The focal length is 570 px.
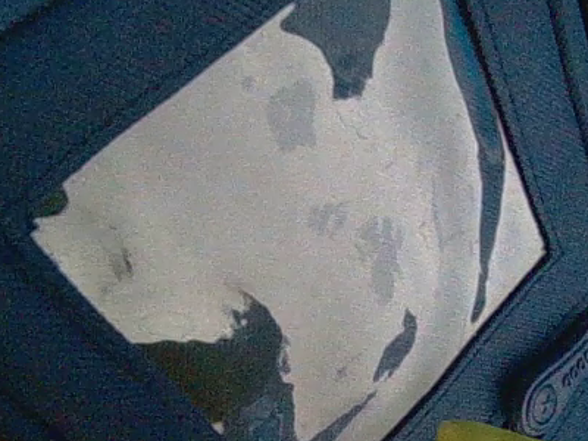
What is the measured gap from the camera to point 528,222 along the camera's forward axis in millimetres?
144

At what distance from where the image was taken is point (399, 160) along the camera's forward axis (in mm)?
113

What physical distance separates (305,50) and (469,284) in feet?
0.228

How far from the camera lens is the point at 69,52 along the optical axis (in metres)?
0.072

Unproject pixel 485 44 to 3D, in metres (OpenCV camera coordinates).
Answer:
(0.039, -0.036, 0.122)

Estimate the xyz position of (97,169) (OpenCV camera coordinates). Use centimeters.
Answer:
(-2.7, -0.7, 7.7)

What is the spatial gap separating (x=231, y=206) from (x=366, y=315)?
0.131 ft

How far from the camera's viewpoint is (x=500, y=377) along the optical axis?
0.146 meters

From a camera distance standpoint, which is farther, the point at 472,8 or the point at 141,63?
the point at 472,8

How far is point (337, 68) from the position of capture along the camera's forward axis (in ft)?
0.330

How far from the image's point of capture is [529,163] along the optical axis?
5.46 inches

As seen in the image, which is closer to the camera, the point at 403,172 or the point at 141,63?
the point at 141,63

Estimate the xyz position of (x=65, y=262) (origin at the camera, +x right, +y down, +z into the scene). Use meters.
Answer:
(-0.031, 0.006, 0.076)

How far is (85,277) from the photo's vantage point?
78 mm

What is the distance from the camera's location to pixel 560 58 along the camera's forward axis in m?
0.138

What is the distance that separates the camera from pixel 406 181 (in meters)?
0.115

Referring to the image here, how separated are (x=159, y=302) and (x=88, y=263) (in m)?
0.014

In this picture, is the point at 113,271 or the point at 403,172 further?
the point at 403,172

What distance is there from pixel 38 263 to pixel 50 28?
0.030m

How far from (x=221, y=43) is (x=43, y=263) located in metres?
0.041
